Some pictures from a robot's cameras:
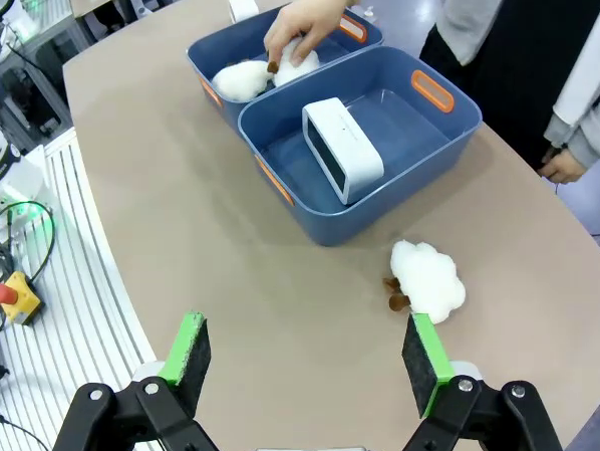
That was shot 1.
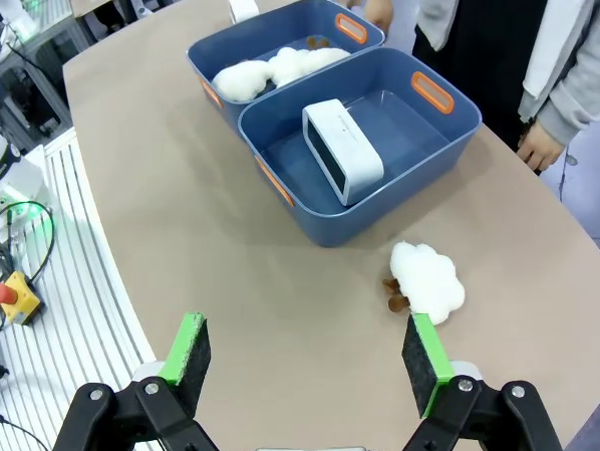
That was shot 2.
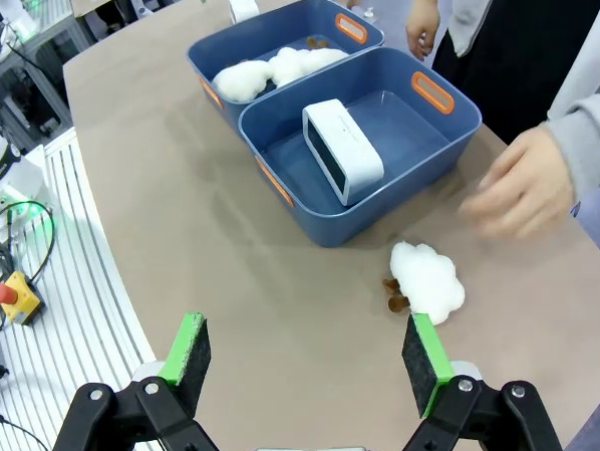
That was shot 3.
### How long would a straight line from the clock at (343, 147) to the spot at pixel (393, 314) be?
It's about 204 mm.

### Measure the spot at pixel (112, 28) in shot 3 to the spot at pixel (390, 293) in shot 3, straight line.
Best guess: 2709 mm.

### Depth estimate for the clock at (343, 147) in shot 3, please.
Depth: 418 mm.

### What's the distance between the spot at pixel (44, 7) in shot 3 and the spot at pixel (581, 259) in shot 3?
~2379 mm

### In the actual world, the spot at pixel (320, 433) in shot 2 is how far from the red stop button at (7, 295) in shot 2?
I'd say 594 mm.

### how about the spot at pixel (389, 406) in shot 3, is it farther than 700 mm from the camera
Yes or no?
No

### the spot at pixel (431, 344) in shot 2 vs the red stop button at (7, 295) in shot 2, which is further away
the red stop button at (7, 295) in shot 2

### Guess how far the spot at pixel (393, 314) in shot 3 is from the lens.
408 mm, roughly.

